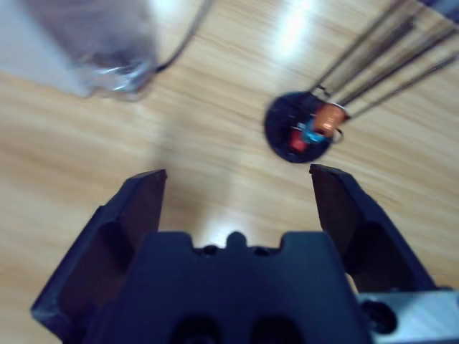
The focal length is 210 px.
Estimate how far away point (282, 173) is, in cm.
31.0
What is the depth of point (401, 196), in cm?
33.9
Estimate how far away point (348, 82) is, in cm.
34.7
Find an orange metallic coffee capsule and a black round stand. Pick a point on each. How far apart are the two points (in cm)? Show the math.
Orange metallic coffee capsule: at (330, 115), depth ≈ 21.7 cm
Black round stand: at (290, 109), depth ≈ 31.3 cm
Gap in the image plane ≈ 4.2 cm
Depth gap = 31.3 − 21.7 = 9.6 cm
Straight-line distance = √(gap in the image plane² + depth gap²) = √(4.2² + 9.6²) = 10.5 cm
